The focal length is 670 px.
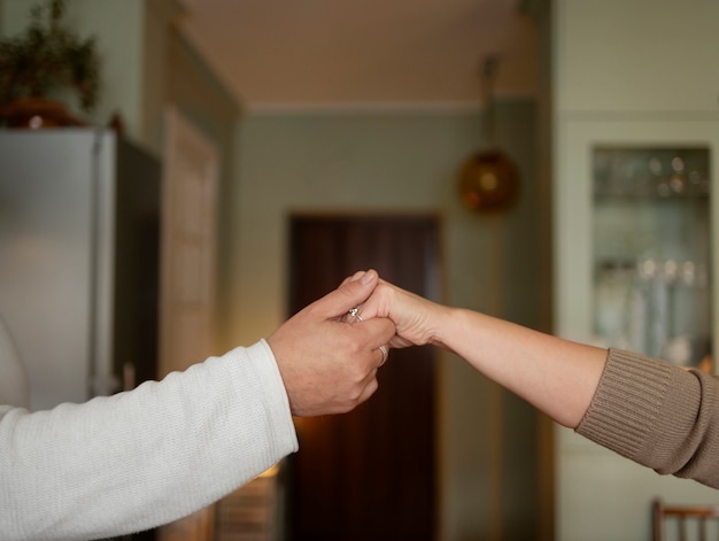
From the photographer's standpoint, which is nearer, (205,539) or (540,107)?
(540,107)

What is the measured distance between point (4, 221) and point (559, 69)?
5.90 ft

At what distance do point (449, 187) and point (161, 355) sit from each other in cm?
222

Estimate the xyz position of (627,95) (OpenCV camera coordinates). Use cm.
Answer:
(90, -59, 224)

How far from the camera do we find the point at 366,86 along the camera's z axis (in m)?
3.75

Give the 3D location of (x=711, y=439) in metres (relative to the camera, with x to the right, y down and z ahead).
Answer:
(0.48, 0.23, 0.90)

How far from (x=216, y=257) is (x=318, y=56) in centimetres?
121

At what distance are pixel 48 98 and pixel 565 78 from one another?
183 cm

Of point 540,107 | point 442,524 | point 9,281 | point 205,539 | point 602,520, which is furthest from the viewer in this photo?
point 442,524

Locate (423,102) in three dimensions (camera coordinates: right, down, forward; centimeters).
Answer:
(39, -102, 404)

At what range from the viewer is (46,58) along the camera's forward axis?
221 cm

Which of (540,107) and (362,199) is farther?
(362,199)

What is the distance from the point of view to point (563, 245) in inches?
88.2

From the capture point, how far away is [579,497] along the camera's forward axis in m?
2.20

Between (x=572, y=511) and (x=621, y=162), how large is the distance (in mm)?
1193

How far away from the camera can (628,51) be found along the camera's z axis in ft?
7.36

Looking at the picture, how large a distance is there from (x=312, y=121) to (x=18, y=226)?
8.39 ft

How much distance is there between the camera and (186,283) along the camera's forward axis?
306 centimetres

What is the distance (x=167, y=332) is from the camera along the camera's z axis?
8.78 feet

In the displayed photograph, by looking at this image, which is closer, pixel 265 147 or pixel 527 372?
pixel 527 372

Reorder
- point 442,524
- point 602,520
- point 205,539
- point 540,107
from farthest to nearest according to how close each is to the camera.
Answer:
point 442,524 → point 205,539 → point 540,107 → point 602,520

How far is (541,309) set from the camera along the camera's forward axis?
267 centimetres

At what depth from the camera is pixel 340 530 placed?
4.25m
